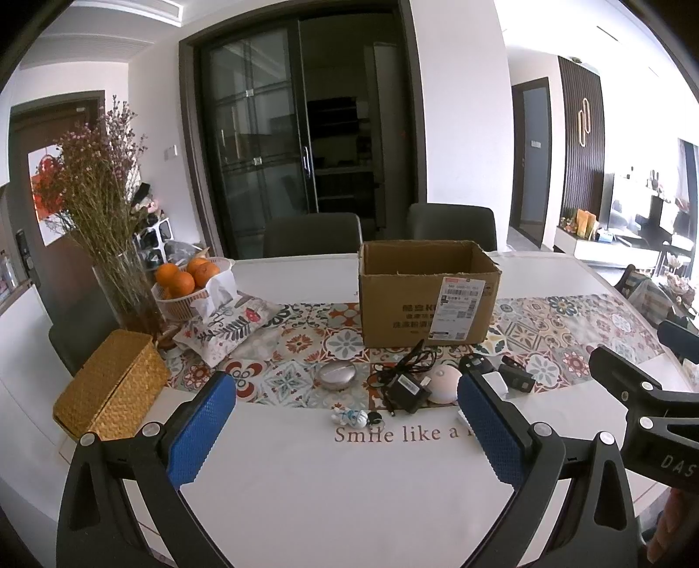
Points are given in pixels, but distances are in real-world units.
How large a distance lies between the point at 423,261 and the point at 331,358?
10.60 inches

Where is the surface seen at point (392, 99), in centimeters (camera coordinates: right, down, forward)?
(30.7, -130.0, 139.8)

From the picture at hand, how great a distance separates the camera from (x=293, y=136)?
1493 mm

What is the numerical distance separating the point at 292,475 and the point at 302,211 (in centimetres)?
171.3

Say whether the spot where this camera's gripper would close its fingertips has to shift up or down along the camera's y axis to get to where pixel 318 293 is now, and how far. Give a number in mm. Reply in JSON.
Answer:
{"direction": "up", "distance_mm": 44}

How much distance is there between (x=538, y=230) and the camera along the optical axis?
290.9cm

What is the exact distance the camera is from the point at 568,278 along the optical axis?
63.8cm

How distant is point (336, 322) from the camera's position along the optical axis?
57.4 centimetres

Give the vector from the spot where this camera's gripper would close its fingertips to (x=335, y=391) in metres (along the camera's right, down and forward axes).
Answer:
(-0.017, 0.117, 0.284)

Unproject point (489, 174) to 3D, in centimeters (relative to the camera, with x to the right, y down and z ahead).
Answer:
(90.9, -78.0, 140.8)

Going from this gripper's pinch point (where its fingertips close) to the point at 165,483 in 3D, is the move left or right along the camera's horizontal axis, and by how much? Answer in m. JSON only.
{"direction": "left", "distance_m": 0.046}

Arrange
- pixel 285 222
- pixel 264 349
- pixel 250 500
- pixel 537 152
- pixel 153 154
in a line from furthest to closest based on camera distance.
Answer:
pixel 537 152 > pixel 153 154 > pixel 285 222 > pixel 264 349 > pixel 250 500

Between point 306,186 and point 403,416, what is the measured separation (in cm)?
162.5

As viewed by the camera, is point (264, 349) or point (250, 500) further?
point (264, 349)

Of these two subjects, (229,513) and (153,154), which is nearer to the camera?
(229,513)

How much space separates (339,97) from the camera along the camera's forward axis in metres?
1.533

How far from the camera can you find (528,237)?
2.979m

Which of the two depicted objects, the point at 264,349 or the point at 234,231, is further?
the point at 234,231

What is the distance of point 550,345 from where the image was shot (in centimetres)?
42.8

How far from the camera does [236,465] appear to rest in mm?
302

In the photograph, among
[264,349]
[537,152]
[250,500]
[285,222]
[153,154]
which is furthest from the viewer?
[537,152]

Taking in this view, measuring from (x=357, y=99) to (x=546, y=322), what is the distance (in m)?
1.886

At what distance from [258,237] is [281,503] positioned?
1.889m

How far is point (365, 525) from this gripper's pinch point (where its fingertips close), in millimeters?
253

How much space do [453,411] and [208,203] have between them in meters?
1.974

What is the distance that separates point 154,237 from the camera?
1578mm

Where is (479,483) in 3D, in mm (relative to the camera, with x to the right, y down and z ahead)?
(170, 237, 250)
